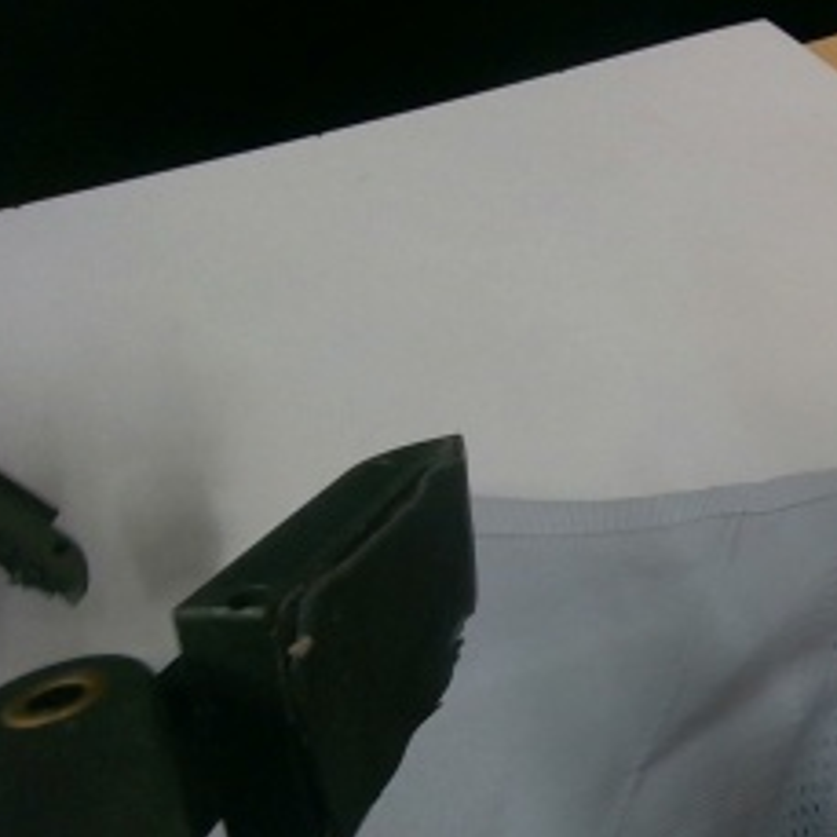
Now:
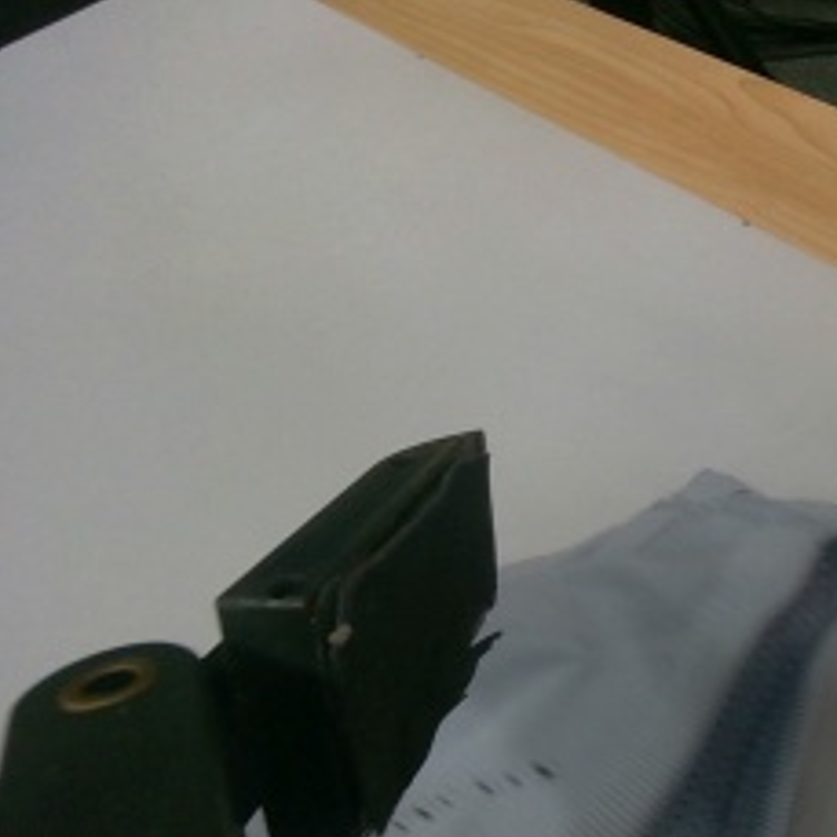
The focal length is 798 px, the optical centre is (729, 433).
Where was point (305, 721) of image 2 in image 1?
on the gripper
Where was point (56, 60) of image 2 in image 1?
[622, 92]
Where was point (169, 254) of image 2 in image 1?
[750, 342]
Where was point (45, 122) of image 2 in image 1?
[614, 155]
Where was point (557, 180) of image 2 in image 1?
out of view
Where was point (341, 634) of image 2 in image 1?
on the gripper
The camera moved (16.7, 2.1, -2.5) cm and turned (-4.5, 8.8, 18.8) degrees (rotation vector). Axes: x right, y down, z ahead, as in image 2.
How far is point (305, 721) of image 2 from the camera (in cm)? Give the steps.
Same point in image 1: it moves with the camera, so can't triangulate
Estimated depth ~ 6.4 cm
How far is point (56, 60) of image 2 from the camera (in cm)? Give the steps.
Same point in image 1: (622, 92)
Lens distortion: small
Corrected for the turn = (622, 92) rotated by (4.5, -8.8, -18.8) degrees = (364, 78)
Shift in x = 364 - 56 = 308 px
Pixels from centre = 364 - 729 = -365 px
Depth = (focal length * move right - pixels from centre * move ahead) / shift = (798 * 16.7 - (-365) * (-2.5)) / 308 = (13326.6 - 912.5) / 308 = 12414.1 / 308 = 40.3 cm
